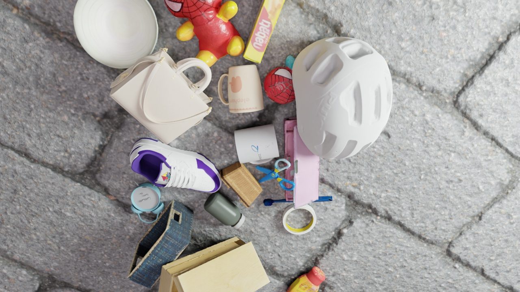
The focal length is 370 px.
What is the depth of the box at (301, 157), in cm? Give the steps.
Endpoints: (295, 118), (296, 208)
Real span: about 22.9 cm
Span in the image = sqrt((296 - 295)^2 + (208 - 118)^2) = 90 px
Distance from the camera = focal length * real span / span in the image = 370 * 22.9 / 90 = 94.1 cm
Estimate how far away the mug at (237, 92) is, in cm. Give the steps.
Endpoints: (240, 65), (240, 113)
Real span: about 11.2 cm
Span in the image = 113 - 65 = 48 px
Distance from the camera = focal length * real span / span in the image = 370 * 11.2 / 48 = 86.3 cm
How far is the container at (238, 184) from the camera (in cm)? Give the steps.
Endpoints: (223, 168), (254, 201)
Real span: about 11.6 cm
Span in the image = sqrt((254 - 223)^2 + (201 - 168)^2) = 45 px
Distance from the camera = focal length * real span / span in the image = 370 * 11.6 / 45 = 95.4 cm
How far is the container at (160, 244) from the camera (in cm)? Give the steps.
Endpoints: (190, 209), (134, 282)
Real span: about 24.2 cm
Span in the image = sqrt((190 - 134)^2 + (282 - 209)^2) = 92 px
Distance from the camera = focal length * real span / span in the image = 370 * 24.2 / 92 = 97.3 cm
